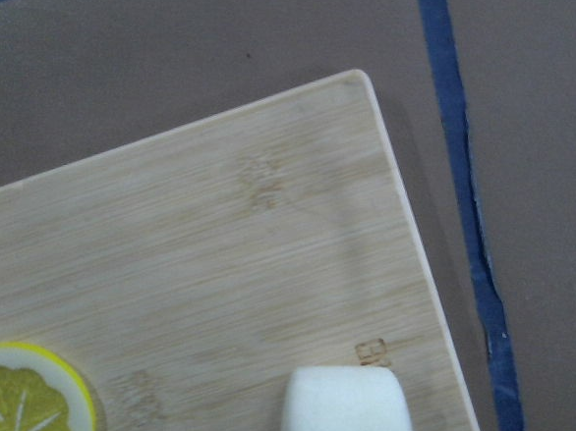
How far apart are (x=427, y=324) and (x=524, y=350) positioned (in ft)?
0.139

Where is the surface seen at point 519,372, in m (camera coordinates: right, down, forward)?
(0.083, 0.056, 0.162)

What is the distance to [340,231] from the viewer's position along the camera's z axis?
0.149 metres

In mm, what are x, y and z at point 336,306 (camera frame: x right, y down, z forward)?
(16, 30, 151)

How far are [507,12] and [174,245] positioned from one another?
0.455 feet

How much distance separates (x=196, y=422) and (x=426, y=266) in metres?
0.094

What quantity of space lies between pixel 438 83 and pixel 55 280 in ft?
0.484

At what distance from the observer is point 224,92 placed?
16.2 cm

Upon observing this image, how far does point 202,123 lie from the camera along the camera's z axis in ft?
0.493

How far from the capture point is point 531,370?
161 millimetres

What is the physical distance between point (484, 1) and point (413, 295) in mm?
103

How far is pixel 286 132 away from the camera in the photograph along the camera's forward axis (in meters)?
0.148

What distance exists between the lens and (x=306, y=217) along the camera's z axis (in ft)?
0.490

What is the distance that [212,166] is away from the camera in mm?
151

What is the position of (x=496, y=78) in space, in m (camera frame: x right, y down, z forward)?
(0.072, -0.048, 0.157)

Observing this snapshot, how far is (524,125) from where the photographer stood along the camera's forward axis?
157mm

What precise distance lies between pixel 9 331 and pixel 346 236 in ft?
0.392

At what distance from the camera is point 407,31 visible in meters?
0.158
